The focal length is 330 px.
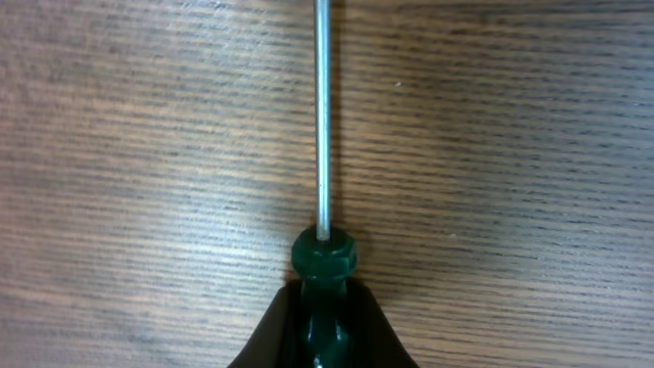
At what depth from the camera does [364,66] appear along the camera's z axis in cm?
7.1

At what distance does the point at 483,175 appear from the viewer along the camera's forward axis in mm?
79

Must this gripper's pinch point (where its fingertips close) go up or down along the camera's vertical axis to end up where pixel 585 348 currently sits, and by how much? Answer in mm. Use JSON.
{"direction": "down", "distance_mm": 17}

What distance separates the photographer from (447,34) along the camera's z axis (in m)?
0.067

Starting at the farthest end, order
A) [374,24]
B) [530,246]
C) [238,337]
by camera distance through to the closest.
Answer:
[238,337]
[530,246]
[374,24]

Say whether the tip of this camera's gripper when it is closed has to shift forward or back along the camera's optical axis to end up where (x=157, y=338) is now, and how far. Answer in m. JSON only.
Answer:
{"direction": "forward", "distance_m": 0.018}

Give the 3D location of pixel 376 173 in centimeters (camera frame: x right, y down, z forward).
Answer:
(1.2, -0.3, 8.1)

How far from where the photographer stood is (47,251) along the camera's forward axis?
0.325ft

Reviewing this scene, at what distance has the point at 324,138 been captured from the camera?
0.246 feet

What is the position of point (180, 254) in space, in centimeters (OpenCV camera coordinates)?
(-4.3, 2.0, 9.6)

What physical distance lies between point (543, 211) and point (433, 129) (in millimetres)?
36

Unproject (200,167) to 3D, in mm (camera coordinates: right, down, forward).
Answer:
(-32, -5, 84)

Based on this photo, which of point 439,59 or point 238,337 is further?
point 238,337

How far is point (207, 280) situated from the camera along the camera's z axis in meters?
0.100

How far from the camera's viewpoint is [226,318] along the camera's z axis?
0.349 ft

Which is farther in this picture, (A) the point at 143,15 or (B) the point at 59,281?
(B) the point at 59,281

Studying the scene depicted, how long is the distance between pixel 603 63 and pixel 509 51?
19 millimetres

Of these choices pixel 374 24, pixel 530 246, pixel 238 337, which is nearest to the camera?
pixel 374 24

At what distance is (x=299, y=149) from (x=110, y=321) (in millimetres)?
91

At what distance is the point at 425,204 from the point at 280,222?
3.8 cm

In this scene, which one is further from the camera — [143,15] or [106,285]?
[106,285]

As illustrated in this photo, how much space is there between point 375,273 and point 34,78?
0.098 m

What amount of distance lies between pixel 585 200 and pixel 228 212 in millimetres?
90

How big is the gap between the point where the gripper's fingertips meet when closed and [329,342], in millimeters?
12

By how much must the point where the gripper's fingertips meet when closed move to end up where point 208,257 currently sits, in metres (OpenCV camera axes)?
(-0.034, -0.013, 0.000)

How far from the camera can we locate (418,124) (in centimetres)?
7.5

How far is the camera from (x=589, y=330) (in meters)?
0.099
